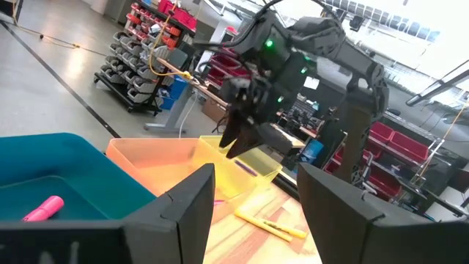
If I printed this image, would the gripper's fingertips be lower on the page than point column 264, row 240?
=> no
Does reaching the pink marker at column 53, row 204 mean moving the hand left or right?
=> left
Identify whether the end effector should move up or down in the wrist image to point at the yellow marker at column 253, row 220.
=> down
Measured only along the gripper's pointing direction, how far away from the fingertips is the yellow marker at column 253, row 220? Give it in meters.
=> 0.305
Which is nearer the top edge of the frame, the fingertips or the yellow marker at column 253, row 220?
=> the fingertips
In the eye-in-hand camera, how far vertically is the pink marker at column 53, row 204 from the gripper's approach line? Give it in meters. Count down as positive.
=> 0.111
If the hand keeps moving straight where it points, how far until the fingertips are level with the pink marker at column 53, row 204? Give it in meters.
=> 0.125
